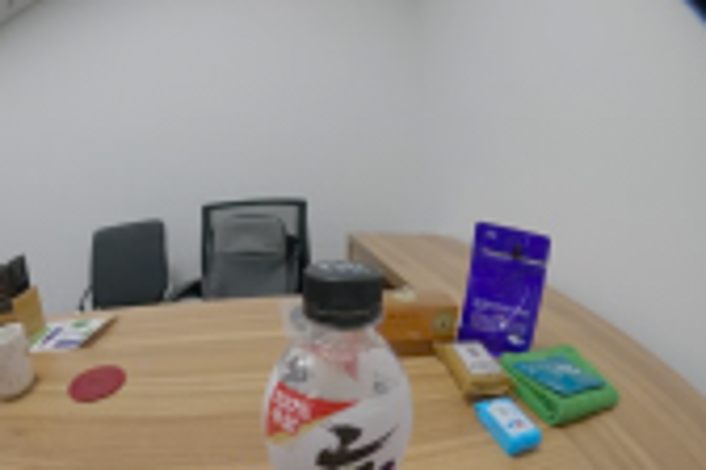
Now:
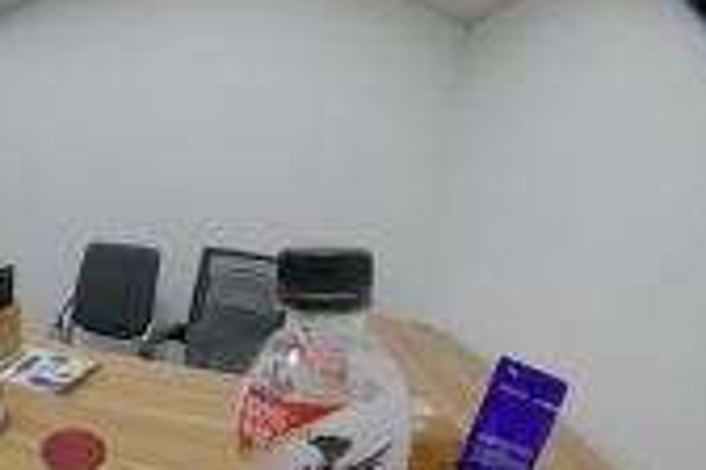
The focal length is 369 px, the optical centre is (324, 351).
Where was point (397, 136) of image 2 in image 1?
[365, 64]
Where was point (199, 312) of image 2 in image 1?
[209, 264]
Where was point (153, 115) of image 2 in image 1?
[126, 102]
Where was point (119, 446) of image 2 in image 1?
[137, 370]
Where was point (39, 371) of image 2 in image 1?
[63, 336]
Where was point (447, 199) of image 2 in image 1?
[428, 113]
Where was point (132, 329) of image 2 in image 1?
[150, 296]
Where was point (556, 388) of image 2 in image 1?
[539, 244]
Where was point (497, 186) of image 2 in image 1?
[471, 91]
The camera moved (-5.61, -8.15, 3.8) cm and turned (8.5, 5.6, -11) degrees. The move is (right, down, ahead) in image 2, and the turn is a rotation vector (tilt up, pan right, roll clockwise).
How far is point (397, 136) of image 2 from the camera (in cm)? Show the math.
In image 1: (365, 64)
Lens distortion: too large to triangulate
Depth by eye ≈ 155.7 cm
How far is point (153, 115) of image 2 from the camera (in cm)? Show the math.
In image 1: (126, 102)
Lens distortion: too large to triangulate
Depth by eye ≈ 131.7 cm
